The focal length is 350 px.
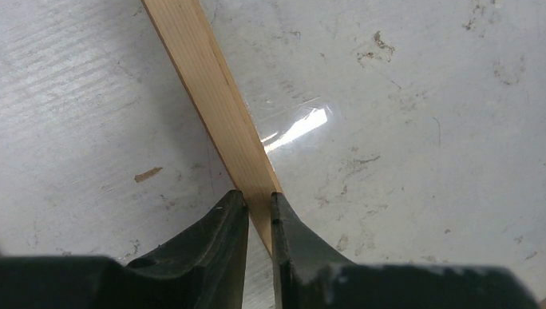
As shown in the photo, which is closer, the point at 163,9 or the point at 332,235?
the point at 163,9

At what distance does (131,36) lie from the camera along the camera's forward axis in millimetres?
135

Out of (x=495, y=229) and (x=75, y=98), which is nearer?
(x=75, y=98)

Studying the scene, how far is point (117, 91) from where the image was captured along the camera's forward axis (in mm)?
138

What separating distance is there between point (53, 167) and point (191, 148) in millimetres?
56

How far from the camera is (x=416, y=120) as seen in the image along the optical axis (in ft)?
0.624

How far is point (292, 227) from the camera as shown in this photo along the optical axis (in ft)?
0.325

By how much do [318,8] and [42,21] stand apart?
111 mm

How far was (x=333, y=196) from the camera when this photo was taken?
186mm

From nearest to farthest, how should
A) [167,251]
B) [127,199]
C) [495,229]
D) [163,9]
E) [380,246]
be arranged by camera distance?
[167,251] → [163,9] → [127,199] → [380,246] → [495,229]

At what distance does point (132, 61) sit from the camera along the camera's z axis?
0.137m

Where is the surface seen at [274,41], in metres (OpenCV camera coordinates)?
(0.001, -0.050, 0.154)

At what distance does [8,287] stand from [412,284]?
38 millimetres

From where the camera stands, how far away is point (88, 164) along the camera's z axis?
14.2cm

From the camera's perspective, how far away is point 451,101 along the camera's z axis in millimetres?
194

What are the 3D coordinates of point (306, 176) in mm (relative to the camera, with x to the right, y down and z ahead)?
(17, 11, 177)

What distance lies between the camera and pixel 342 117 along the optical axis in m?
0.175

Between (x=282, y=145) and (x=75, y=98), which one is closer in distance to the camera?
(x=75, y=98)

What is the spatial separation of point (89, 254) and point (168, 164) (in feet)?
0.177

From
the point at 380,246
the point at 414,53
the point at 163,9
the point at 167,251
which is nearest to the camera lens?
the point at 167,251

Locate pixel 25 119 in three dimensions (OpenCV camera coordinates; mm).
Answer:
(-95, -14, 130)

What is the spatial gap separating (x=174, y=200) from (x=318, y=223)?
0.078 meters

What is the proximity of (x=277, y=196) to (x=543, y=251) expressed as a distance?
0.806 feet
